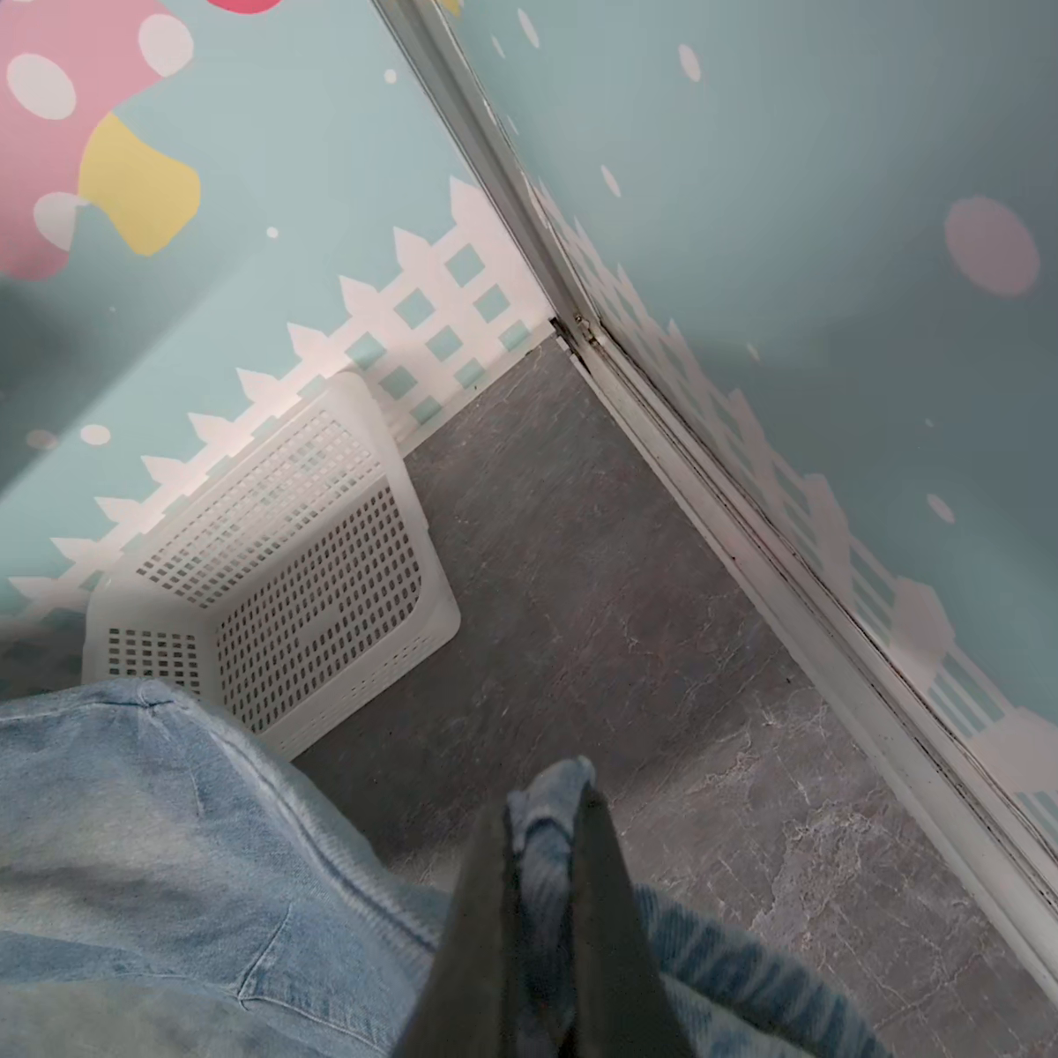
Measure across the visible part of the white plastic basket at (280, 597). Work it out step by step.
Actual size ≈ 25.5 cm
Edges: (195, 493), (360, 705)
Size in the image = √((360 − 195)² + (705 − 493)²) = 269 px
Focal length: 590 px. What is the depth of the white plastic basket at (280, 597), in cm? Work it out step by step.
Distance = focal length × actual size / size in the image = 590 × 25.5 / 269 = 55.9 cm
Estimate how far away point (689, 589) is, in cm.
43.7
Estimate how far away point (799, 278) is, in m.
0.168
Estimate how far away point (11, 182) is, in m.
0.378
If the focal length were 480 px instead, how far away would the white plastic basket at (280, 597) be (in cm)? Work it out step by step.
Distance = focal length × actual size / size in the image = 480 × 25.5 / 269 = 45.5 cm
